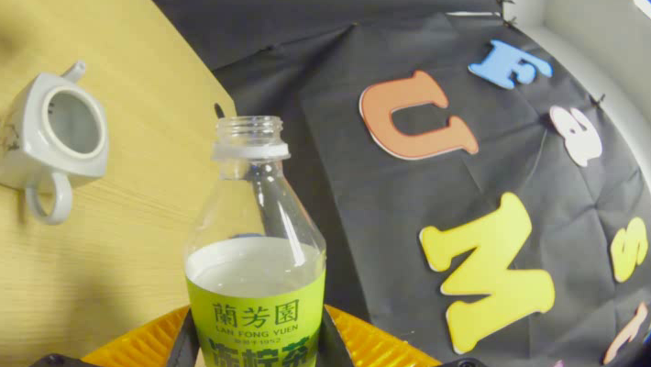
Could you estimate how far pixel (250, 271) is from the camera?
Answer:
96 mm
Say which is more distant from the camera: pixel (13, 192) or pixel (451, 222).
Answer:
Pixel (451, 222)
pixel (185, 351) or pixel (59, 264) nearer to camera
Answer:
Pixel (185, 351)
